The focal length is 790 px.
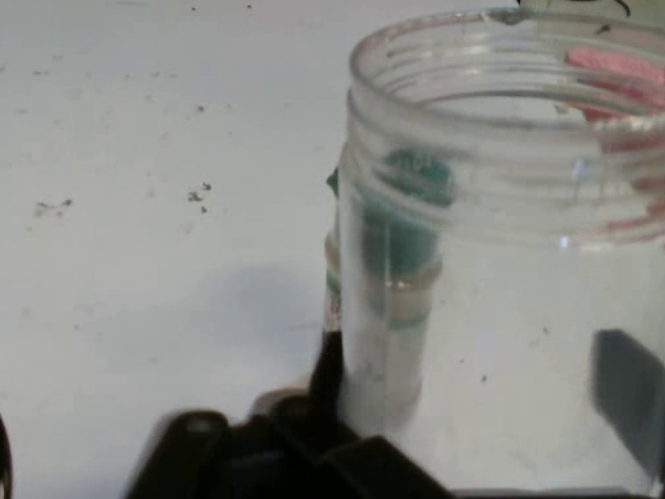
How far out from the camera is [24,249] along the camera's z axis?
14.60 inches

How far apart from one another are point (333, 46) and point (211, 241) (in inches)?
9.00

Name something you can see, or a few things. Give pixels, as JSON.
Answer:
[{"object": "jar", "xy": [526, 252]}]

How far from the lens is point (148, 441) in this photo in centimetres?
28.9

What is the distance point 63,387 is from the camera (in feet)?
1.010

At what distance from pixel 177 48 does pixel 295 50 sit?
81 millimetres

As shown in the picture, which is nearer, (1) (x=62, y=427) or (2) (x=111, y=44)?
(1) (x=62, y=427)

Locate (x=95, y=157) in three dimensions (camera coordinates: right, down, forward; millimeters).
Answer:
(-129, -50, 433)

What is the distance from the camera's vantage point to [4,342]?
0.325 meters

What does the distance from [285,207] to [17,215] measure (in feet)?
0.428

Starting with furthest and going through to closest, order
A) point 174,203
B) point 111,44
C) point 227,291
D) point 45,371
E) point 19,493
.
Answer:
point 111,44, point 174,203, point 227,291, point 45,371, point 19,493

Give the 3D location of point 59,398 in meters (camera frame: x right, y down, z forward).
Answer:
(-0.103, 0.056, 0.304)

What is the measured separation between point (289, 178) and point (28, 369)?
16.8 centimetres

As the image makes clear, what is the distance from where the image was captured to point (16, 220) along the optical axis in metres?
0.388

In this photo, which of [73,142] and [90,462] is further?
[73,142]

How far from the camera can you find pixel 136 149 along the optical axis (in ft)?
1.445

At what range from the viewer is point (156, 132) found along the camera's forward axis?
1.496ft

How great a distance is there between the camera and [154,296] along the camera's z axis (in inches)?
13.72
